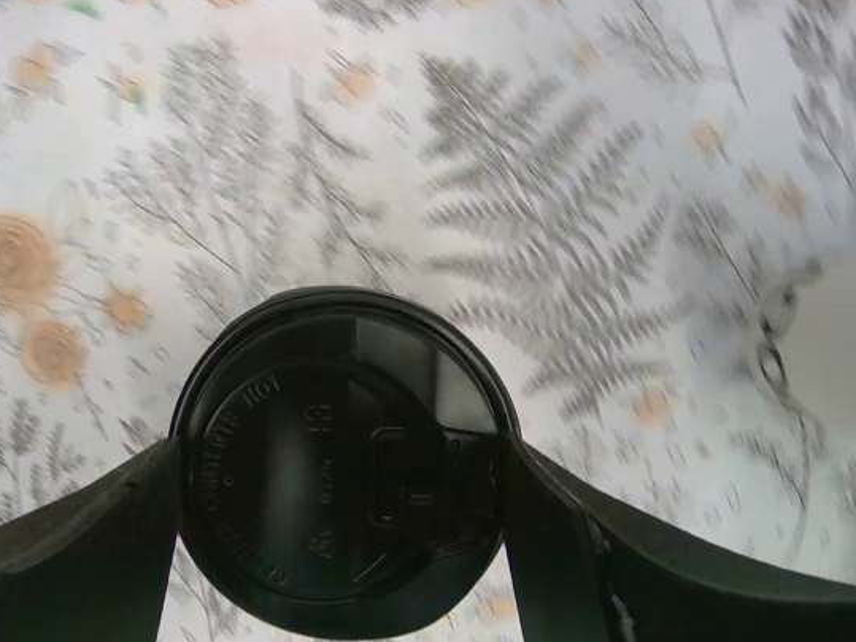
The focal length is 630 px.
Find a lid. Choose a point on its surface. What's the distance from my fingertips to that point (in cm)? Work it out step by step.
Where the fingertips would meet: pixel (342, 453), depth: about 14.9 cm
Lid: pixel (342, 420), depth: about 14.7 cm
Forward = object depth - fingertip depth = 14.7 - 14.9 = -0.2 cm
Right of the fingertips: about 0.0 cm
Down from the fingertips: about -0.8 cm
Total distance = sqrt(forward^2 + right^2 + down^2) = sqrt((-0.2)^2 + 0.0^2 + (-0.8)^2) = 0.8 cm
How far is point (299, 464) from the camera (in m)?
0.15
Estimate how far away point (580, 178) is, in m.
0.25
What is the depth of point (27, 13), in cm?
25.0
